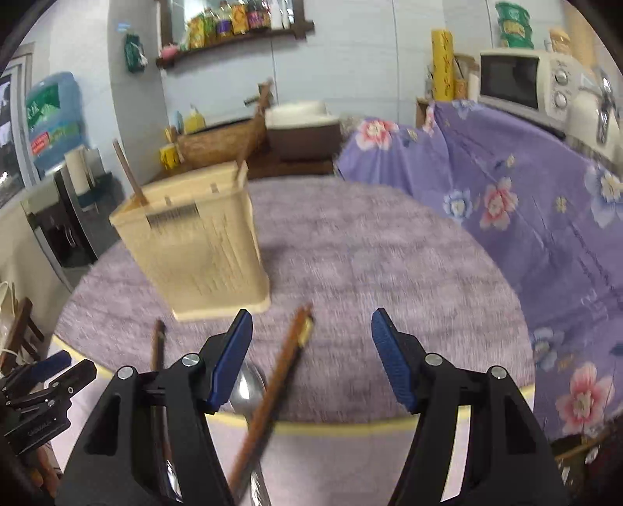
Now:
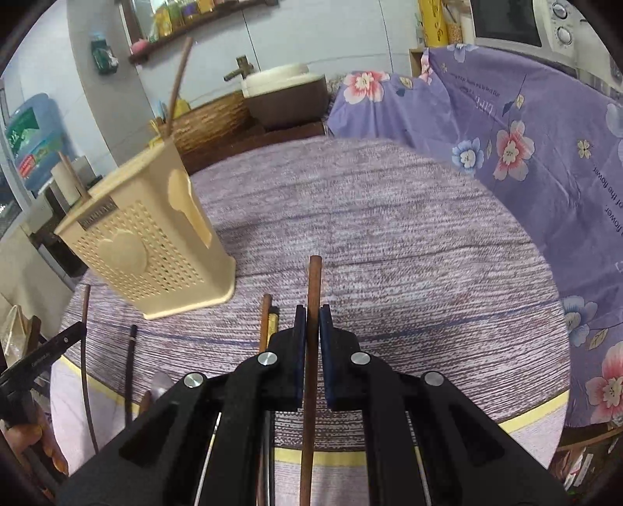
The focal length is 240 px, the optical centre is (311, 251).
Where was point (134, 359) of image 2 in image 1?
[164, 355]
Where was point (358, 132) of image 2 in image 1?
[364, 176]
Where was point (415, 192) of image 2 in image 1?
[417, 238]
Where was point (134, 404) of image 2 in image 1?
hidden
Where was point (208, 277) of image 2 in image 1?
[256, 288]
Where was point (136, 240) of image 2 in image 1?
[205, 248]
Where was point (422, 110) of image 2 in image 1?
[423, 162]
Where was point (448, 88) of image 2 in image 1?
[448, 143]
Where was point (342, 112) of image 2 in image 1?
[352, 155]
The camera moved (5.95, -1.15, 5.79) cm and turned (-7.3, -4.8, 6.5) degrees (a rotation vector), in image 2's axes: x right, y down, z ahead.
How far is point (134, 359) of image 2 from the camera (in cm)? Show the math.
Match in image 1: (164, 355)
Lens distortion: too large to triangulate
Depth by eye ≈ 19.7 cm
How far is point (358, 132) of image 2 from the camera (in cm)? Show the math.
Match in image 1: (364, 176)
Lens distortion: too large to triangulate
Depth by eye ≈ 59.0 cm
